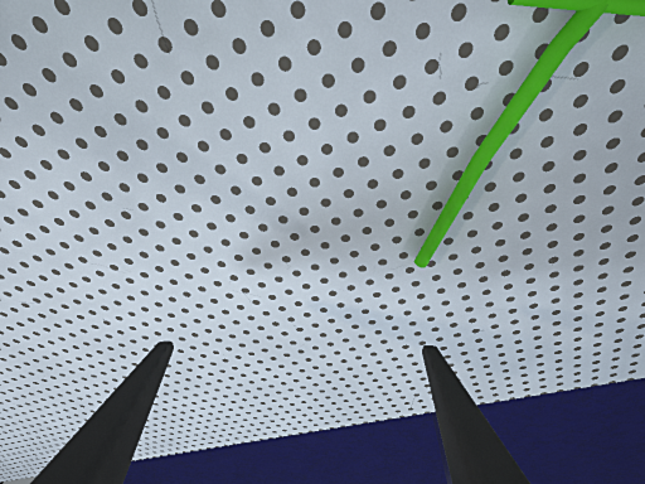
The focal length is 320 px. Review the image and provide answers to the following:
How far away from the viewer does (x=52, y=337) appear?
0.210m

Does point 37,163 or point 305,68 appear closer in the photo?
point 305,68

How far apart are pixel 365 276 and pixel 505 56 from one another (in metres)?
0.107

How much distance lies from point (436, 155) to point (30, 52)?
0.146 meters

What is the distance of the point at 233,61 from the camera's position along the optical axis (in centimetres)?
10.5

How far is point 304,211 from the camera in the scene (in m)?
0.141

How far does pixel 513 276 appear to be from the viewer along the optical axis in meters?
0.162

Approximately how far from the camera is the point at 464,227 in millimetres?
144

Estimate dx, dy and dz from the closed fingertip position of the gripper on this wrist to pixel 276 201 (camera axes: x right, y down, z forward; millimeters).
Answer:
(-10, -63, 3)

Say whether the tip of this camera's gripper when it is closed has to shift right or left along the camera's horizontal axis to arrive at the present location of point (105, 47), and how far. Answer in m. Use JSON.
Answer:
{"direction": "left", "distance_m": 0.061}

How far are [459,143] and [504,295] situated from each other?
96mm

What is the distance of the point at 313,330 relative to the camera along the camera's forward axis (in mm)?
196

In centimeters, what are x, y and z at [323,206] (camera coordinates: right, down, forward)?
(0.0, -1.6, 13.9)

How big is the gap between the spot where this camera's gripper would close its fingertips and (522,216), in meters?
0.113

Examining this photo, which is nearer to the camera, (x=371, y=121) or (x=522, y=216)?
(x=371, y=121)

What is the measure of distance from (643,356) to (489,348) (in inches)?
3.83

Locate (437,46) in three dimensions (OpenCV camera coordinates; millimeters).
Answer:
(37, -62, 100)

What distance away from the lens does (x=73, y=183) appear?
0.447ft

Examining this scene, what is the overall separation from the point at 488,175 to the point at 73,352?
0.278 m

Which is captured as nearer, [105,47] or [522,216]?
[105,47]

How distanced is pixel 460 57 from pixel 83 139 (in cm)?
14.1

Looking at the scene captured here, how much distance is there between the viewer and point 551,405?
2.074 m

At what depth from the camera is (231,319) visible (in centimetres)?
19.2

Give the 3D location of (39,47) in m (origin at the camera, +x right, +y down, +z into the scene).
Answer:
(-0.093, -0.064, 0.104)
